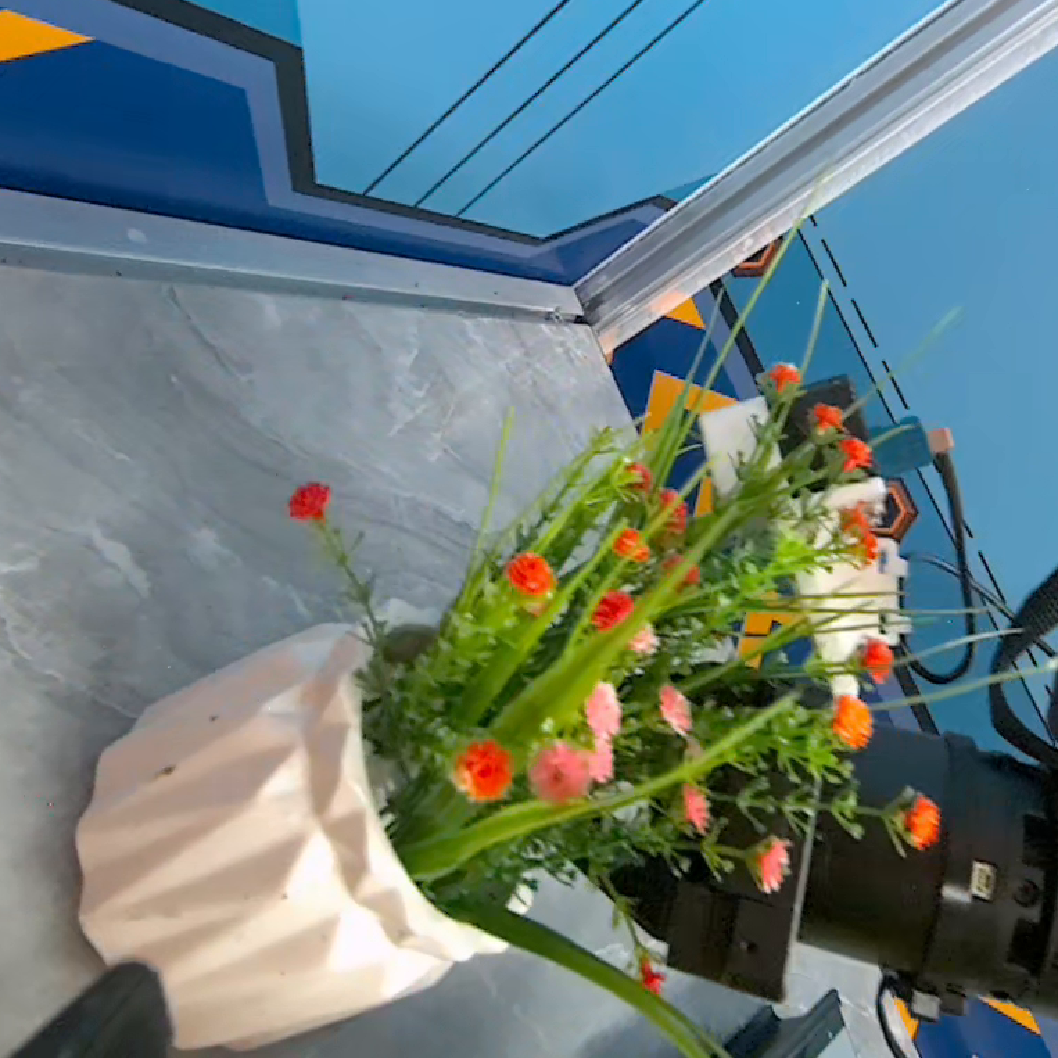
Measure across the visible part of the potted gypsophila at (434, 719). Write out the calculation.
Actual size ≈ 21.9 cm
Opposite edges: (78, 826), (893, 583)
Size in pixels = √((893 − 78)² + (826 − 583)²) = 850 px
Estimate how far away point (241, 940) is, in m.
0.21
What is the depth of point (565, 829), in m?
0.21
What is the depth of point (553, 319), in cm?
61.7
